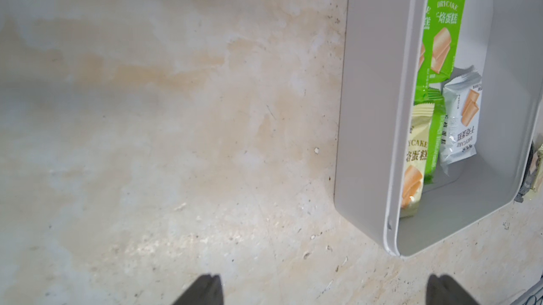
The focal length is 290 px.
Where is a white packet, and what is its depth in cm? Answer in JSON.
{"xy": [464, 88], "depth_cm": 25.2}
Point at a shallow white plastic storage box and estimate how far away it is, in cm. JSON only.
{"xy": [512, 10], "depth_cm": 25.1}
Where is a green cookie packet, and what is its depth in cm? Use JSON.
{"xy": [447, 0], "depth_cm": 20.4}
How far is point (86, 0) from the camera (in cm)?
11.5
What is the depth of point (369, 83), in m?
0.17
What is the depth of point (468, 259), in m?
0.39
